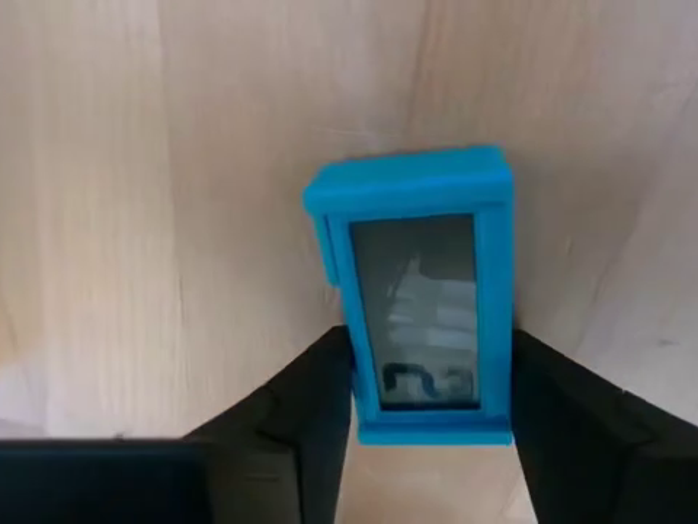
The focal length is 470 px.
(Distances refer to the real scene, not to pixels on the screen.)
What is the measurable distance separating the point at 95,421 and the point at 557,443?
0.392 feet

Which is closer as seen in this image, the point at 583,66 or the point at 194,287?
the point at 583,66

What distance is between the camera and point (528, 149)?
0.078 meters

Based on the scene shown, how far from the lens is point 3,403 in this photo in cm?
13.4

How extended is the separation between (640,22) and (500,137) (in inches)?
1.00

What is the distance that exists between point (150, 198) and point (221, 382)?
1.89 inches

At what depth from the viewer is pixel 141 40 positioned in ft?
0.264

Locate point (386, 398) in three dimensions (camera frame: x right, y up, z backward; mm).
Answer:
(8, -29, -100)

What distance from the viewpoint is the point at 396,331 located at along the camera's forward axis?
0.300ft

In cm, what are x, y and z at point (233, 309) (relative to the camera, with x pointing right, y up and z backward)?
(-2.5, -1.0, -10.5)

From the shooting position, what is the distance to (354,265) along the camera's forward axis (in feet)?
0.276

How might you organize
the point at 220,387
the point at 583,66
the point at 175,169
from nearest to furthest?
1. the point at 583,66
2. the point at 175,169
3. the point at 220,387

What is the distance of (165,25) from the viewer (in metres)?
0.078

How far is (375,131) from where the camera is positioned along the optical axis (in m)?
0.081

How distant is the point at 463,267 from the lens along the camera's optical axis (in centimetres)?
8.2

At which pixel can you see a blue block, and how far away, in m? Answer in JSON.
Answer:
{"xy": [413, 291], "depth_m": 0.086}

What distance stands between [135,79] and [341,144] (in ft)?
0.121

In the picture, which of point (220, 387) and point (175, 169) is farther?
point (220, 387)
